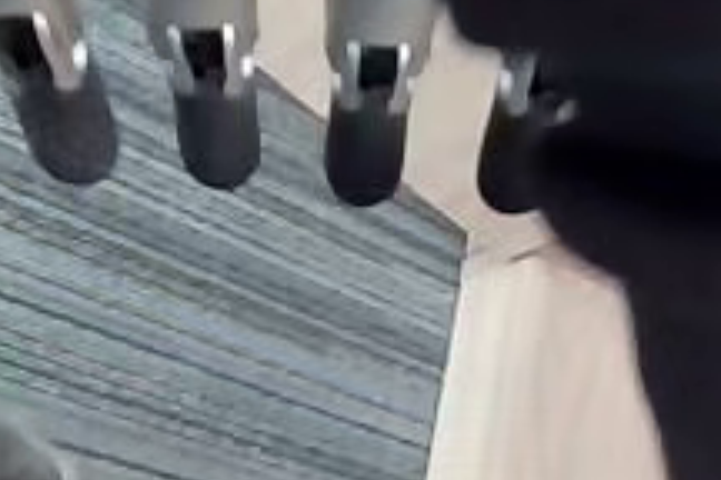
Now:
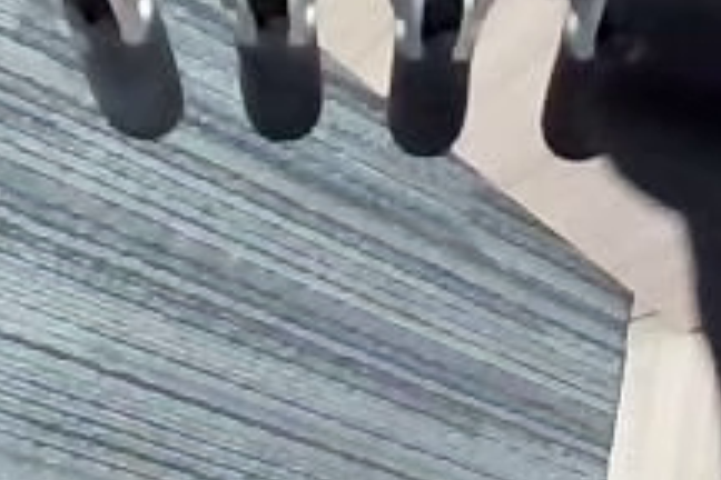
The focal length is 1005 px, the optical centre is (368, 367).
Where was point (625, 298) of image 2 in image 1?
[460, 236]
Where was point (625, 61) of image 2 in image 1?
on the gripper
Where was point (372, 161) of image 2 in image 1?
hidden
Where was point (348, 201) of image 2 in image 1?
hidden
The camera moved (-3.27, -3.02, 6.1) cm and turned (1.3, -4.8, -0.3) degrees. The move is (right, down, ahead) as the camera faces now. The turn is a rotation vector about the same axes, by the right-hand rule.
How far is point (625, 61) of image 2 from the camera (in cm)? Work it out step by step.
Same point in image 1: it moves with the camera, so can't triangulate
Depth by eye: about 5.9 cm
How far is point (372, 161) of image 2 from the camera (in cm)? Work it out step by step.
Same point in image 1: hidden, so can't triangulate
Depth by eye: about 51.8 cm
